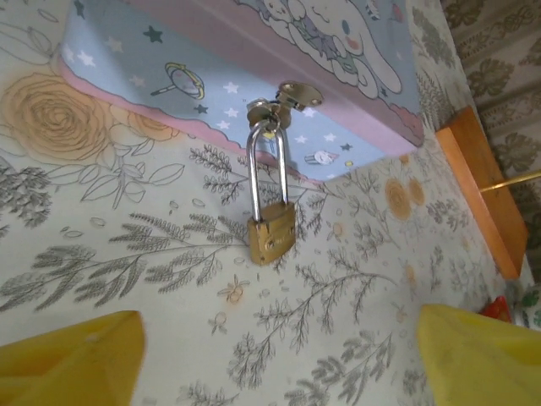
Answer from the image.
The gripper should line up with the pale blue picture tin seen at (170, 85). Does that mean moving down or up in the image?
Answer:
up
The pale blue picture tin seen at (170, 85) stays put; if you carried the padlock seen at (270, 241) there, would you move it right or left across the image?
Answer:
left
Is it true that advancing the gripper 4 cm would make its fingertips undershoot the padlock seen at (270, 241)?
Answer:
yes
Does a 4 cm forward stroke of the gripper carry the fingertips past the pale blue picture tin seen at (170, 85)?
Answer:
no
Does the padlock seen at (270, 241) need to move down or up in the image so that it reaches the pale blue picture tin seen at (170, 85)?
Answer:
up
